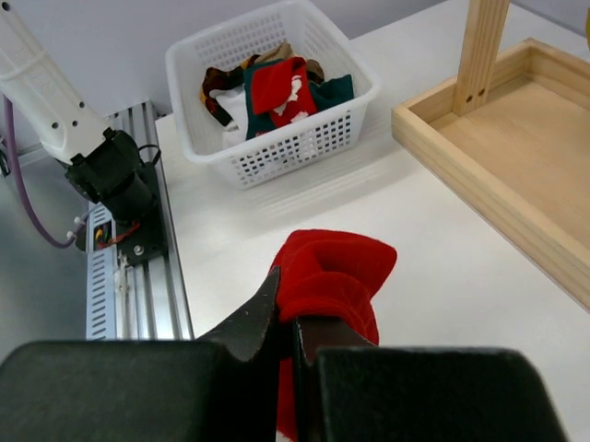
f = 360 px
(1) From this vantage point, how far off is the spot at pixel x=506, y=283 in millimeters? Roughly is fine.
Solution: 366
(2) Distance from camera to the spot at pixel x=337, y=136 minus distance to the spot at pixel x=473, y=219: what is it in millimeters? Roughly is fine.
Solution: 66
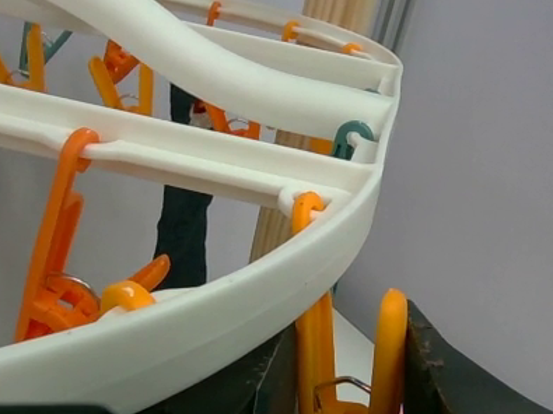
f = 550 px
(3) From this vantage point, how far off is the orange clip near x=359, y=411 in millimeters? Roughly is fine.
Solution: 127
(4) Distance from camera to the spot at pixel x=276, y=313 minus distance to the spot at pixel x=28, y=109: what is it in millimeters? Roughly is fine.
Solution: -44
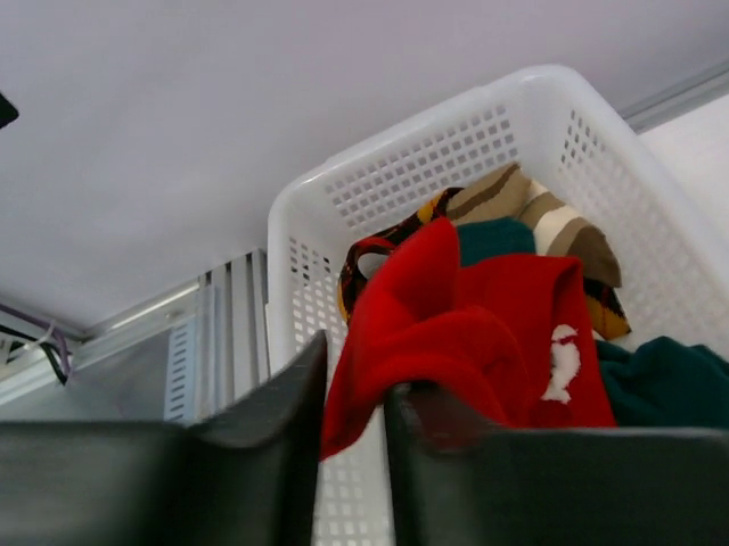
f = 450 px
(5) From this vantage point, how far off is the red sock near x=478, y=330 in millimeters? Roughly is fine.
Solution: 127
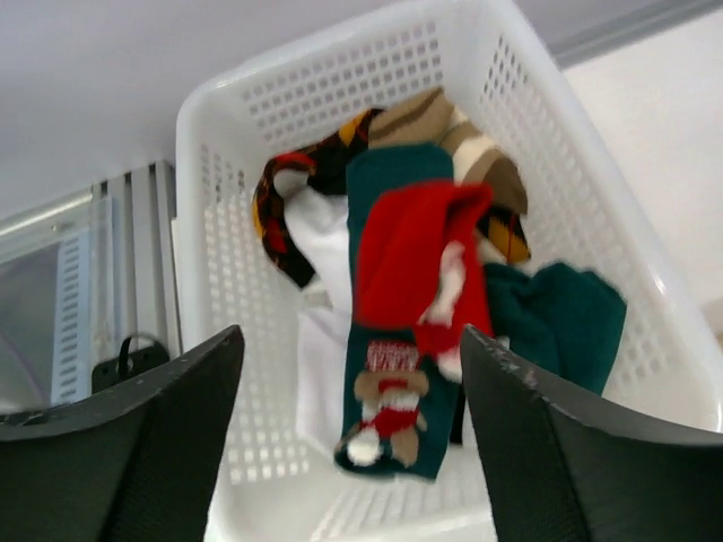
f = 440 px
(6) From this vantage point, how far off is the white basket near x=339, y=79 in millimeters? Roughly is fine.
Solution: 359
